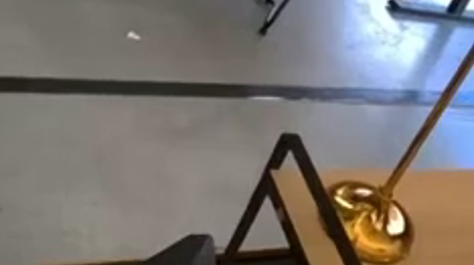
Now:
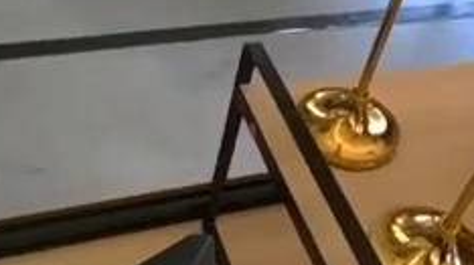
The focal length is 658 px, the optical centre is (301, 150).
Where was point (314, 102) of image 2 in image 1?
[342, 193]
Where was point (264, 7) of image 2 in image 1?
[242, 72]
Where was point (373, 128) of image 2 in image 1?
[393, 227]
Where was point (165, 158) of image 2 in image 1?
[130, 210]
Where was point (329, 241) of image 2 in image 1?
out of view
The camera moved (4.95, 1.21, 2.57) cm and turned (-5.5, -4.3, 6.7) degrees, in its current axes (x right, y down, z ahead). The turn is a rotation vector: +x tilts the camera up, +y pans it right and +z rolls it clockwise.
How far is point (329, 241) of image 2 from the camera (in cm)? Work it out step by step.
Match in image 1: out of view, so can't triangulate
Depth ≈ 32.7 cm
